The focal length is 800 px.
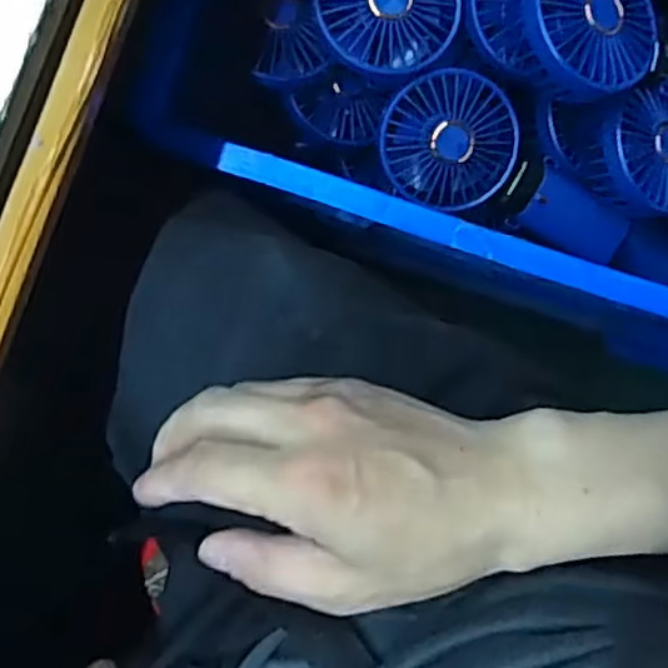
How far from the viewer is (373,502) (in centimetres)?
28.8

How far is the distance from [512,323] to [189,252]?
57.4 cm

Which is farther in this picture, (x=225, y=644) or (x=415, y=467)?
(x=225, y=644)

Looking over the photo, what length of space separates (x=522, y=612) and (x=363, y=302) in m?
0.183

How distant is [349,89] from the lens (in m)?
0.535

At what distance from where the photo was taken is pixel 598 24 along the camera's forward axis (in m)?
0.415

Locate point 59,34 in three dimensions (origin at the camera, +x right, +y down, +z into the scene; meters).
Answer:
(-0.106, -0.116, 0.308)

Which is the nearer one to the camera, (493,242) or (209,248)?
(209,248)

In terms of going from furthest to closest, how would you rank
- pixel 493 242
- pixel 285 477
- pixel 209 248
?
1. pixel 493 242
2. pixel 209 248
3. pixel 285 477

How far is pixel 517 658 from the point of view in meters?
0.320

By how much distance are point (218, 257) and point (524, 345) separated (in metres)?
0.586

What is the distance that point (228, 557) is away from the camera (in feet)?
1.072

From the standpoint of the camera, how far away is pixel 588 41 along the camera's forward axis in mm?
418

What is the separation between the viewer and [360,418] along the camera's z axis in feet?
1.000

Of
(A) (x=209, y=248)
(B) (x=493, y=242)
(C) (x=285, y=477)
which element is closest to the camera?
(C) (x=285, y=477)

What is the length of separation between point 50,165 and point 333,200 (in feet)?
0.668

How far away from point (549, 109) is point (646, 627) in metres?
0.318

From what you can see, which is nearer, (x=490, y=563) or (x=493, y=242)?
(x=490, y=563)

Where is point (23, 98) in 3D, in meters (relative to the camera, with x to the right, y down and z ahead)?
(-0.115, -0.088, 0.301)

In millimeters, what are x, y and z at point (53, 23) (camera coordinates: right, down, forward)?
(-105, -117, 298)

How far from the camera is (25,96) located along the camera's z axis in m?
0.302

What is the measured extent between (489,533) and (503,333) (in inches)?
25.86

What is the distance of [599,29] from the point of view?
1.366ft
